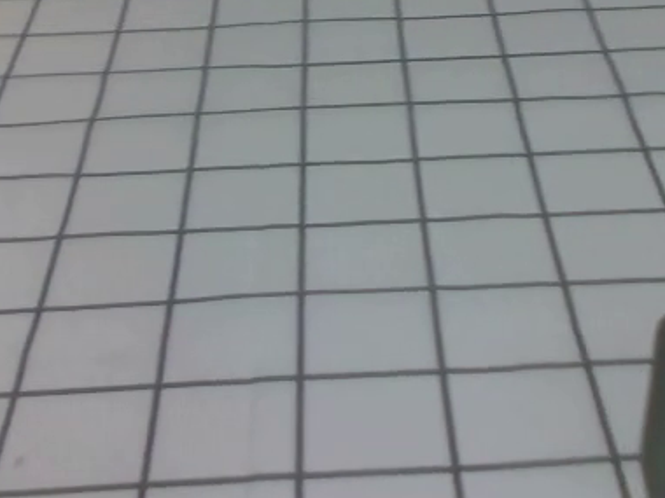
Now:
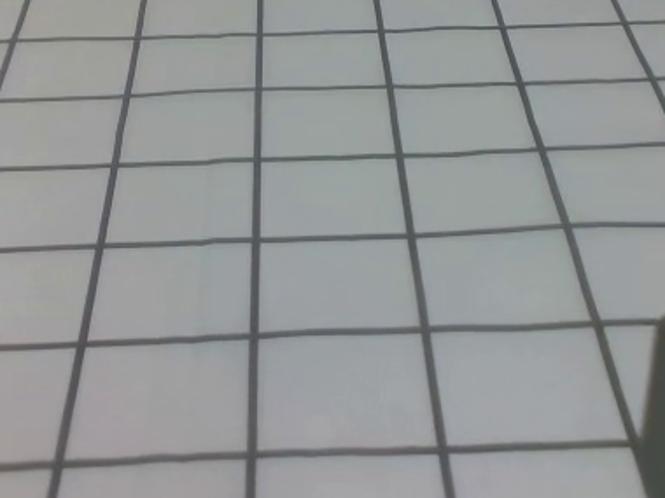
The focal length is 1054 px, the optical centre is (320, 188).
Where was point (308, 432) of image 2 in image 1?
out of view
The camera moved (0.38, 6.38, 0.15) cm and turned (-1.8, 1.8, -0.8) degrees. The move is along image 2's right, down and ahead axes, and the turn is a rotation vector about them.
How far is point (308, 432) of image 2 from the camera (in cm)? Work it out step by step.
Match in image 1: out of view, so can't triangulate
Depth ≈ 27.7 cm
